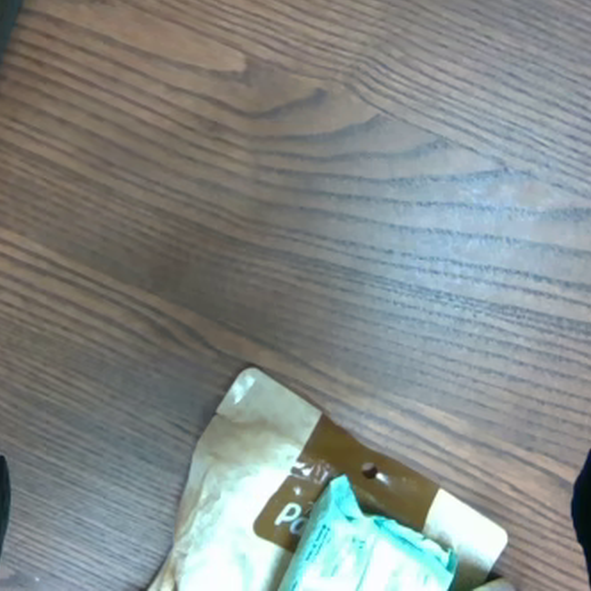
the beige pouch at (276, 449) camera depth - 267 mm
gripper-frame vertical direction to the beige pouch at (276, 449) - down
